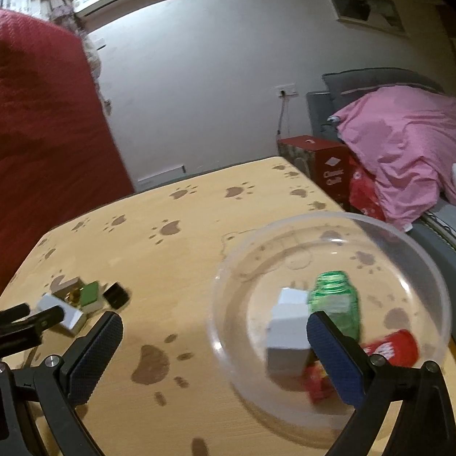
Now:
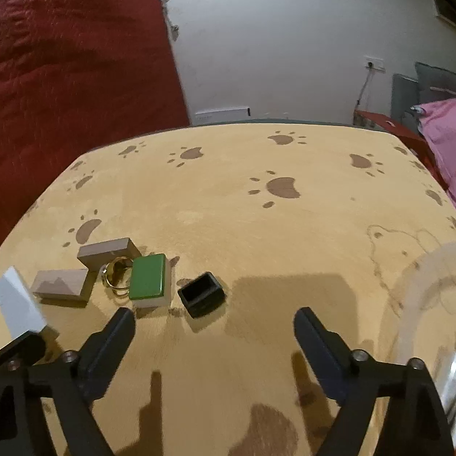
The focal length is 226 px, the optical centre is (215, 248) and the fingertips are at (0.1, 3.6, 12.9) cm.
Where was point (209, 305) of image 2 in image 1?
[119, 299]
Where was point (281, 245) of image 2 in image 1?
[163, 262]
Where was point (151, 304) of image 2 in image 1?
[93, 308]
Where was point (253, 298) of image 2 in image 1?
[144, 293]
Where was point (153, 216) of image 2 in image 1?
[94, 265]
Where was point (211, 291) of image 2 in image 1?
[117, 290]
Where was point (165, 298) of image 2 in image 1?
[98, 302]
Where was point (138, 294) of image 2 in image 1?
[84, 303]
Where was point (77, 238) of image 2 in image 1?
[51, 289]
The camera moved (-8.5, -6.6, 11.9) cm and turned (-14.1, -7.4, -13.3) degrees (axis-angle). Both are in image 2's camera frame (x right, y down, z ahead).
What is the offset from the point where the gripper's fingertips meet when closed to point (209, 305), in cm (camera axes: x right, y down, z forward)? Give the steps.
In image 1: (119, 299)
Lens distortion: large, but it mostly cancels out here
With the camera's turn undone = (119, 299) rotated by (14.1, 7.4, 13.3) degrees = (150, 223)
Parallax in y = 223 - 305 = -82 px
Pixels from centre = 223 - 248 = -25 px
Depth = (focal length * move down - pixels from centre * move ahead) / parallax = (226 * (-6.6) - (-25) * 11.9) / (-82) = (-1491.6 - (-297.5)) / (-82) = -1194.1 / (-82) = 14.6 cm
Right of the camera = (x - centre x) * depth / focal length = (209 - 215) * 14.6 / 226 = -0.4 cm
Down from the camera = (y - centre y) * depth / focal length = (305 - 248) * 14.6 / 226 = 3.7 cm
Offset = (right, down, depth) - fingertips = (-0.4, 3.7, 14.6) - (0.1, 3.6, 12.9) = (-0.5, 0.1, 1.7) cm
Between the fingers? no
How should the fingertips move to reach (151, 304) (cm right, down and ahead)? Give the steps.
In image 1: (93, 308)
Lens distortion: large, but it mostly cancels out here
With the camera's turn undone = (93, 308) rotated by (14.1, 7.4, 13.3) degrees = (127, 226)
Parallax in y = 226 - 304 = -78 px
Pixels from centre = 226 - 248 = -22 px
Depth = (focal length * move down - pixels from centre * move ahead) / parallax = (226 * (-6.6) - (-22) * 11.9) / (-78) = (-1491.6 - (-261.8)) / (-78) = -1229.8 / (-78) = 15.8 cm
Right of the camera ≈ -4.7 cm
Down from the camera ≈ 4.1 cm
Offset = (right, down, depth) - fingertips = (-4.7, 4.1, 15.8) - (0.1, 3.6, 12.9) = (-4.8, 0.5, 2.9) cm
Between the fingers? no
